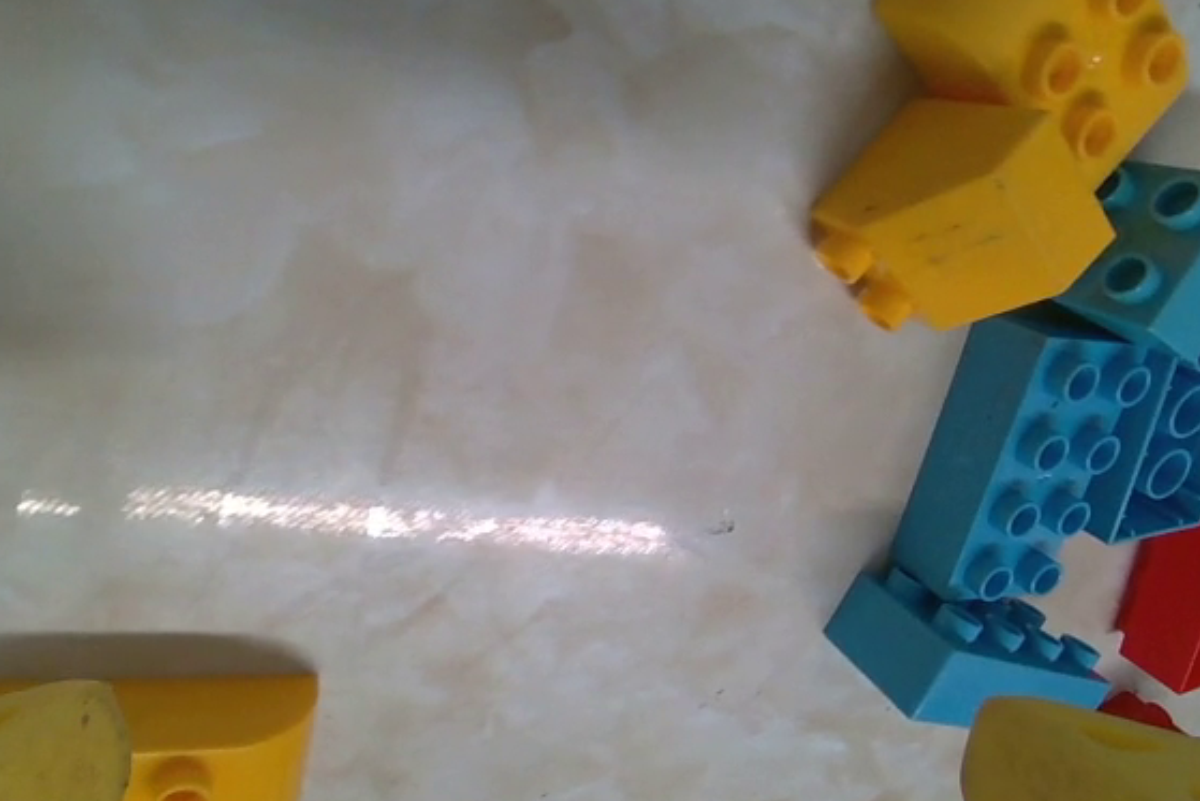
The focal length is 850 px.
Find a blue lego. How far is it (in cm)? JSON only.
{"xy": [937, 653], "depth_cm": 18.3}
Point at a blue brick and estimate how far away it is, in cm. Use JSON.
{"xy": [1042, 389], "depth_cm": 17.5}
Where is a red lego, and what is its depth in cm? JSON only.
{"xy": [1181, 608], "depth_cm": 23.2}
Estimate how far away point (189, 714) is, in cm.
14.7
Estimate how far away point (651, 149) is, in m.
0.14
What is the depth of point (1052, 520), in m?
0.19
